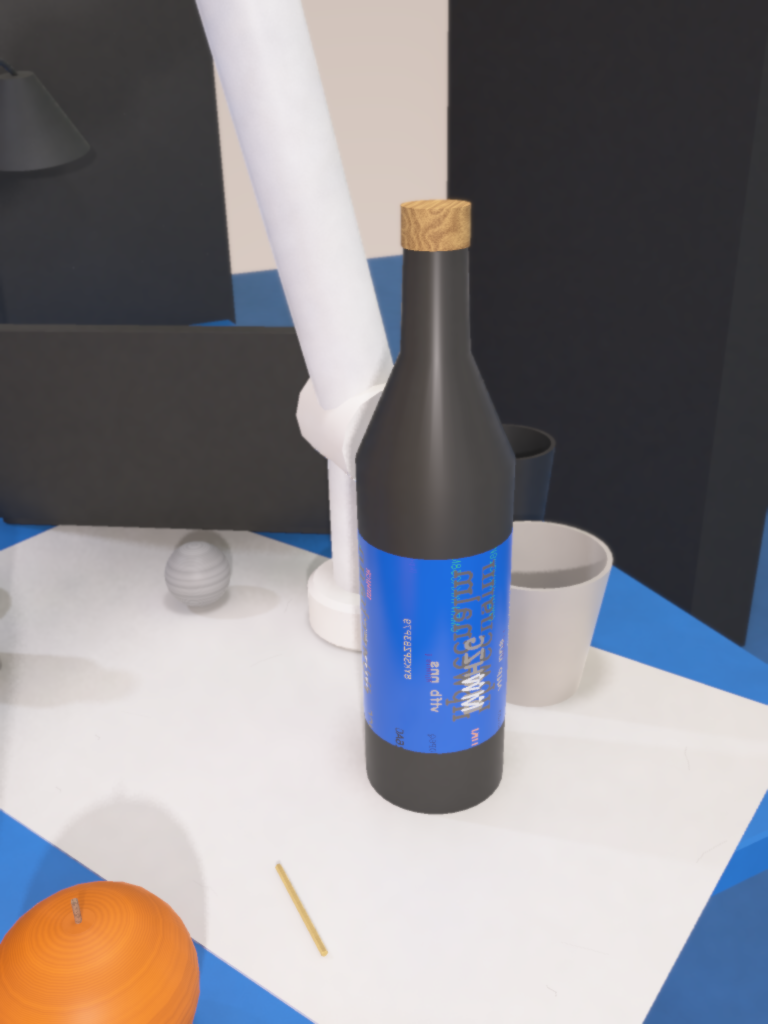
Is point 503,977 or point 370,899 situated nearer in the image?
point 503,977

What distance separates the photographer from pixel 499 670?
1.593 feet

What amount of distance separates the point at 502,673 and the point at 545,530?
0.148 m

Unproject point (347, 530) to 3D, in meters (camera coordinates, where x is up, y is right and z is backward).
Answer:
(-0.012, -0.024, -0.626)

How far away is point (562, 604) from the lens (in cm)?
54.2

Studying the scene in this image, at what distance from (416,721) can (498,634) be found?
0.060 m

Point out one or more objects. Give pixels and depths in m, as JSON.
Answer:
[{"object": "laptop", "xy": [157, 429], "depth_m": 0.736}, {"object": "ball", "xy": [197, 573], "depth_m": 0.674}]

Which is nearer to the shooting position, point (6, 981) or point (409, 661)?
point (6, 981)

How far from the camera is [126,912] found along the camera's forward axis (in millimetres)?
361

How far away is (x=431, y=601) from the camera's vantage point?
449mm

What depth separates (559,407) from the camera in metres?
1.941

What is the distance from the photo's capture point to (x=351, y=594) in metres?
0.643

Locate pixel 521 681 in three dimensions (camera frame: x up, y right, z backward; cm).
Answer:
(-10.1, 8.2, -57.5)

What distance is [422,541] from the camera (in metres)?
0.437

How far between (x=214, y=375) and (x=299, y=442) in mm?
84

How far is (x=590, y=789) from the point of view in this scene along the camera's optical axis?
0.518m

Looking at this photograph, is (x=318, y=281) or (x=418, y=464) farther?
(x=318, y=281)

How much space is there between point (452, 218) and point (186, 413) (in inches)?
14.54
